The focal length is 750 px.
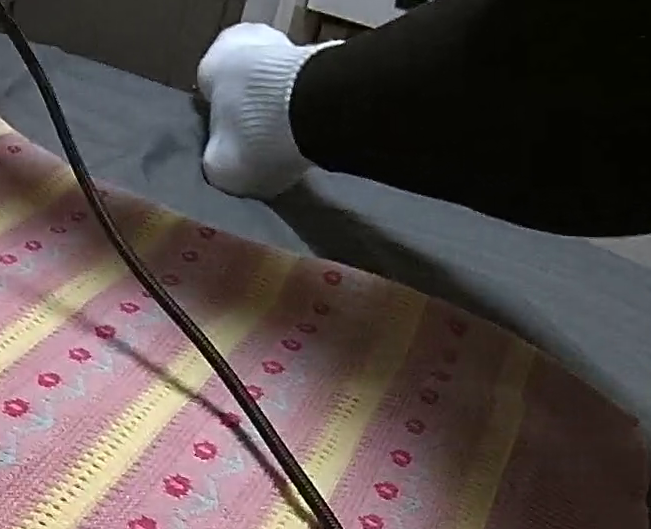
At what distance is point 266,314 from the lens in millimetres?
243

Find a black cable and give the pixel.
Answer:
(149, 287)

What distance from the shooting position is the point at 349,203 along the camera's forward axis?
0.453 metres

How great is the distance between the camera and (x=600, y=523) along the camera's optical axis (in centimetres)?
21.2

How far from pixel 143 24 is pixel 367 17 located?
0.926 meters

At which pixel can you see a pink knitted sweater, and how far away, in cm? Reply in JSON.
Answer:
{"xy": [49, 337], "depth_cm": 20.8}

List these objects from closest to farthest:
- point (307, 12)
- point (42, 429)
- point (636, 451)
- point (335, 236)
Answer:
point (42, 429) → point (636, 451) → point (335, 236) → point (307, 12)

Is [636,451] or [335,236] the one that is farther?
[335,236]

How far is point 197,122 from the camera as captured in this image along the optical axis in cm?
53.6

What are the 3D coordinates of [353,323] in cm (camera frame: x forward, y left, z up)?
(25.1, -0.9, -1.9)

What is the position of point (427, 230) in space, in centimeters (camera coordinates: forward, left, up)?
(45.5, -6.2, 2.1)

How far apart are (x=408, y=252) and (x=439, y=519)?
24.1 cm

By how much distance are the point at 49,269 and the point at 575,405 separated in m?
0.190

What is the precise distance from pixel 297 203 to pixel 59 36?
235.1 centimetres

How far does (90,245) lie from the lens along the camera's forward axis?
0.844 feet

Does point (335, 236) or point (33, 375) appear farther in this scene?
point (335, 236)

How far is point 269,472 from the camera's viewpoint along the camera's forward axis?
18.0 cm

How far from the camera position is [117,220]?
272 millimetres

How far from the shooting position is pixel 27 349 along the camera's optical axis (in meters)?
0.200

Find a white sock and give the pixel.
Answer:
(249, 118)
